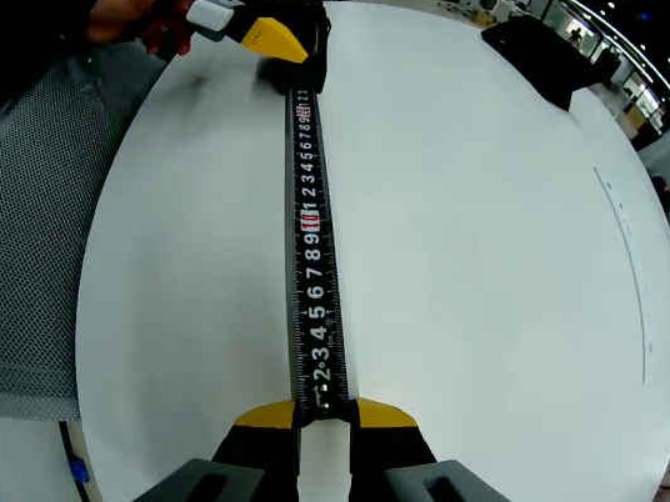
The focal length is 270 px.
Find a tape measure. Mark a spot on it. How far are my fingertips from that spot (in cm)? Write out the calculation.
Where the fingertips would meet: pixel (333, 389), depth ≈ 12.5 cm
Tape measure: pixel (315, 314), depth ≈ 12.2 cm
Forward = object depth - fingertip depth = 12.2 - 12.5 = -0.3 cm
Right of the fingertips ≈ -0.9 cm
Down from the fingertips ≈ -4.1 cm
Distance = sqrt(forward^2 + right^2 + down^2) = sqrt((-0.3)^2 + (-0.9)^2 + (-4.1)^2) = 4.2 cm
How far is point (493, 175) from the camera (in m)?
0.17
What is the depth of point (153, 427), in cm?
11.7
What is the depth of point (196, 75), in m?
0.21
